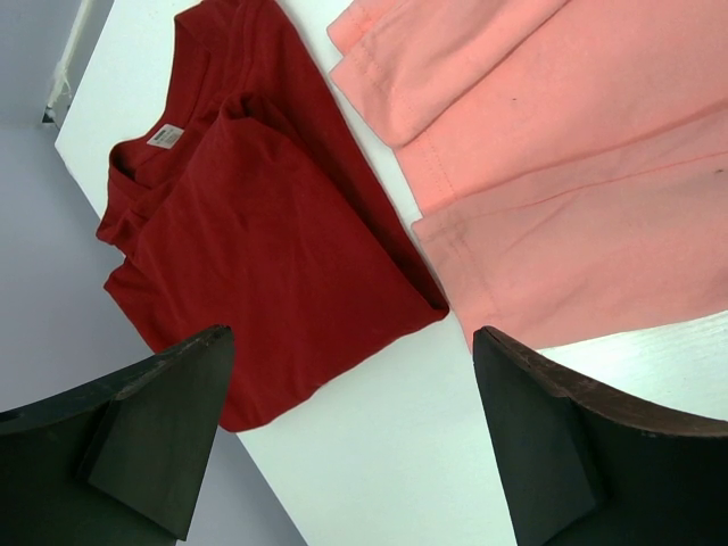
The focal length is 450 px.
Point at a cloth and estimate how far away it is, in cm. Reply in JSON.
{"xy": [258, 228], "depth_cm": 31.4}
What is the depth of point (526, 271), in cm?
24.0
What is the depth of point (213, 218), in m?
0.329
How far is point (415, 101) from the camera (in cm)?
23.9
